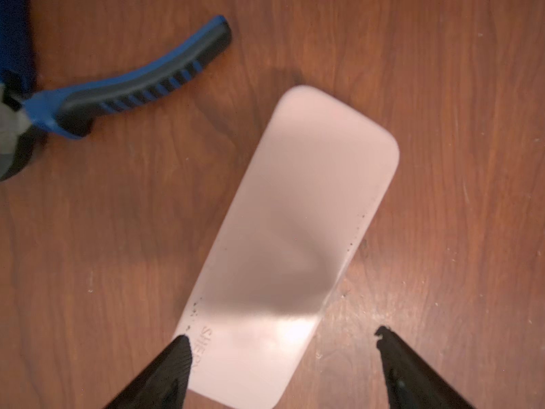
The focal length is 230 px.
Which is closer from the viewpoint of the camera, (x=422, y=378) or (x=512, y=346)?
(x=422, y=378)

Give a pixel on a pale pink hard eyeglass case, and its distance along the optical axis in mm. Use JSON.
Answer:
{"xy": [301, 230], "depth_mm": 119}

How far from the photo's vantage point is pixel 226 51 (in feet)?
0.45

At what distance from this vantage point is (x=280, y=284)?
12.1 cm

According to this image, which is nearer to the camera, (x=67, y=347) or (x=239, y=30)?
(x=239, y=30)

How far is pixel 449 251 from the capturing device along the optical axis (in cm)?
14.4

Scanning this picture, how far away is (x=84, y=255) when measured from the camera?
154mm

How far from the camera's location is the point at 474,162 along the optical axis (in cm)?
13.8

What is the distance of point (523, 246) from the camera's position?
0.464ft

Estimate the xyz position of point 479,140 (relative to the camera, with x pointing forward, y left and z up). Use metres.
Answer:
(0.136, -0.132, 0.038)

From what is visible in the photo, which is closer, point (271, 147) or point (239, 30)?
point (271, 147)

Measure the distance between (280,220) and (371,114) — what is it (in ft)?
0.28

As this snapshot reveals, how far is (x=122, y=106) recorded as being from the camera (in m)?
0.13

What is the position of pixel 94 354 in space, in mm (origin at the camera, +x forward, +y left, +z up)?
(163, 119, -95)

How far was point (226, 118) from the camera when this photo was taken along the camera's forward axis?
141 millimetres

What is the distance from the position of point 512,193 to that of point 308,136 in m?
0.14

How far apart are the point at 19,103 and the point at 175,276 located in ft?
0.38

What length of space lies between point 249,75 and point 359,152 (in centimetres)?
7.8
